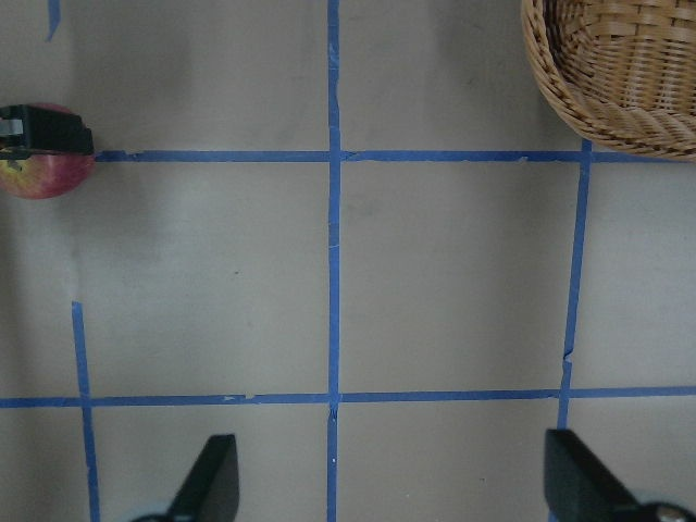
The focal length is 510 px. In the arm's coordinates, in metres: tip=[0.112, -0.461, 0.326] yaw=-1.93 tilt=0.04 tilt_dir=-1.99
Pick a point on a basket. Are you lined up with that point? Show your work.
Basket: pixel (612, 62)
Going straight down, the gripper lands at: (349, 282)
Offset right in the picture: about 0.238 m
Offset up in the picture: about 0.194 m
Picture right, in the arm's axes = (cos(yaw), sin(yaw)) = (cos(-1.93), sin(-1.93)) = (-0.352, -0.936)
Picture up, in the arm's axes = (-sin(yaw), cos(yaw)) = (0.936, -0.352)
Move = offset right * picture right + offset up * picture up = 0.238 * (-0.352, -0.936) + 0.194 * (0.936, -0.352) = (0.098, -0.291) m
Target = tip + move = (0.112, -0.461) + (0.098, -0.291) = (0.210, -0.752) m
Distance to move = sqrt(0.098^2 + (-0.291)^2) = 0.307 m
Lined up (within 0.02 m)? 0.307 >= 0.02, so no
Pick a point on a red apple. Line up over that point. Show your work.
Red apple: pixel (41, 176)
Going straight down, the gripper lands at: (349, 282)
Offset right in the picture: about -0.245 m
Offset up in the picture: about 0.103 m
Picture right, in the arm's axes = (cos(yaw), sin(yaw)) = (cos(-1.93), sin(-1.93)) = (-0.352, -0.936)
Picture up, in the arm's axes = (-sin(yaw), cos(yaw)) = (0.936, -0.352)
Move = offset right * picture right + offset up * picture up = -0.245 * (-0.352, -0.936) + 0.103 * (0.936, -0.352) = (0.183, 0.193) m
Target = tip + move = (0.112, -0.461) + (0.183, 0.193) = (0.295, -0.268) m
Distance to move = sqrt(0.183^2 + 0.193^2) = 0.266 m
Lined up before moving (within 0.02 m)? 0.266 >= 0.02, so no
